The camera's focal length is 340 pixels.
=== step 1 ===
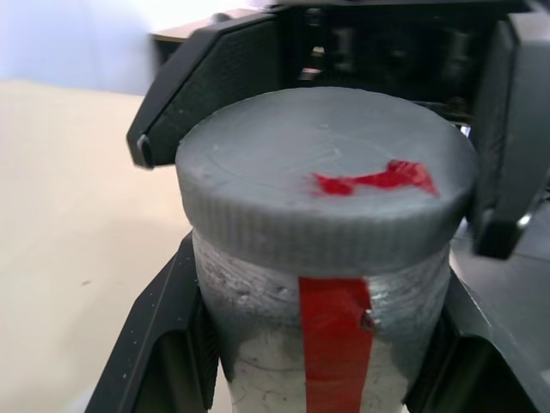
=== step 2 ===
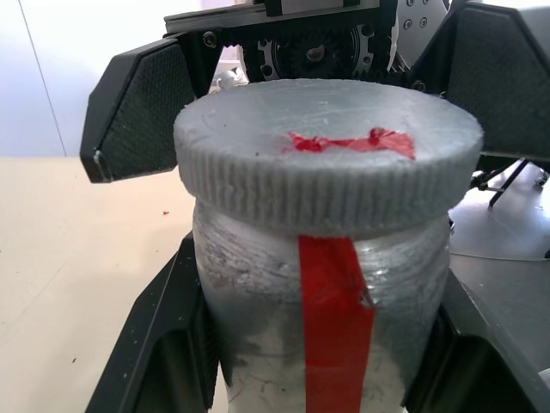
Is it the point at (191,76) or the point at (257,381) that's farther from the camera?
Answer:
the point at (191,76)
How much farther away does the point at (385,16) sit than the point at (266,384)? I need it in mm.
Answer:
about 44 mm
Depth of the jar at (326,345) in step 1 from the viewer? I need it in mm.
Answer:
about 56 mm
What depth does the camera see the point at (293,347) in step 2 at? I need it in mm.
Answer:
about 57 mm
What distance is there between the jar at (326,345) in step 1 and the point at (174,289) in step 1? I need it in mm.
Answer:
about 30 mm
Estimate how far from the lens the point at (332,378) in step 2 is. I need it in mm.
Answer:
about 59 mm
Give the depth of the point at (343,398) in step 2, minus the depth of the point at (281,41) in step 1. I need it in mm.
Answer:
-39 mm
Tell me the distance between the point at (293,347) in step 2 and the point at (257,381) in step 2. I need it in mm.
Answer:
about 13 mm
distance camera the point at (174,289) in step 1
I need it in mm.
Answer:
about 66 mm
